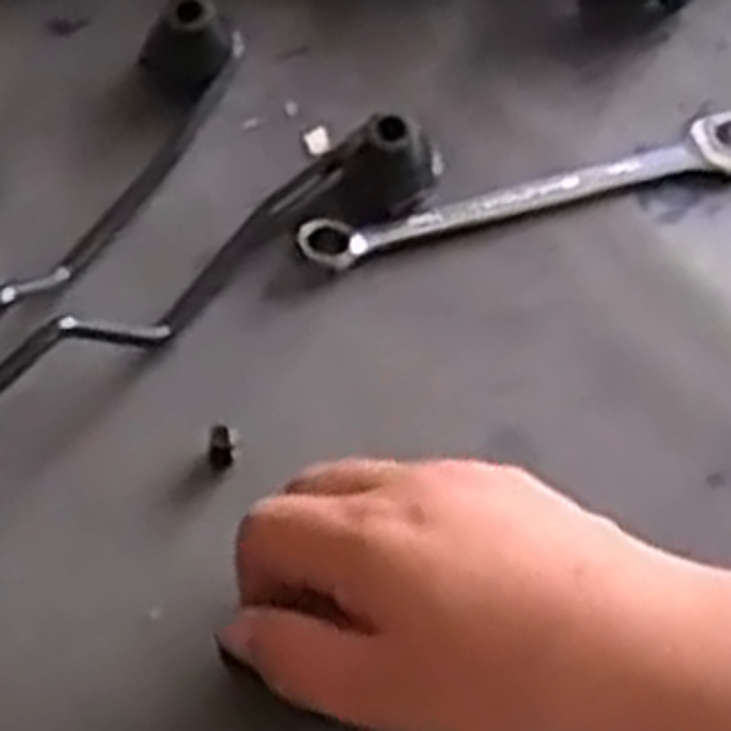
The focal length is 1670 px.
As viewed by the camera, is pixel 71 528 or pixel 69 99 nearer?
pixel 71 528

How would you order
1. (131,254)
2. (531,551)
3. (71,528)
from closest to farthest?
(531,551)
(71,528)
(131,254)

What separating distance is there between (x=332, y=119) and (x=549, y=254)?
9.5 cm

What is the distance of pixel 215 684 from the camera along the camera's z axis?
18.89 inches

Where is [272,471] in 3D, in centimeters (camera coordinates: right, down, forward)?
(-2.9, 3.4, 52.9)

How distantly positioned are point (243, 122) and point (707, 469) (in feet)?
0.677

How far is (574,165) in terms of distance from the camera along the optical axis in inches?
23.78

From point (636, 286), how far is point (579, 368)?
39 mm

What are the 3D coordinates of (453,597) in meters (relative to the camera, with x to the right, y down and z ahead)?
(0.022, 0.059, 0.430)

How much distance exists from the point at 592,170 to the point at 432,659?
9.16 inches

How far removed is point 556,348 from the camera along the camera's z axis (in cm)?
55.4

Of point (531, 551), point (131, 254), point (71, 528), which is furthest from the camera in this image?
point (131, 254)

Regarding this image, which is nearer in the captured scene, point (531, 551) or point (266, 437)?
point (531, 551)

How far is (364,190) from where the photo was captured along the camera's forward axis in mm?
580

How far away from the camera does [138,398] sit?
53.8 cm

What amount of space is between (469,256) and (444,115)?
60 mm

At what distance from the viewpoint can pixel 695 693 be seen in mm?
415

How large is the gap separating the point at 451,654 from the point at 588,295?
176 mm

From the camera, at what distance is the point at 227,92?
610mm

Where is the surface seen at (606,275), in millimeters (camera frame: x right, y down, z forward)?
(81, -31, 570)

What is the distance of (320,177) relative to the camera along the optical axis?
58.3cm

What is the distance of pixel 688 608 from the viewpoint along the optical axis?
42.7cm
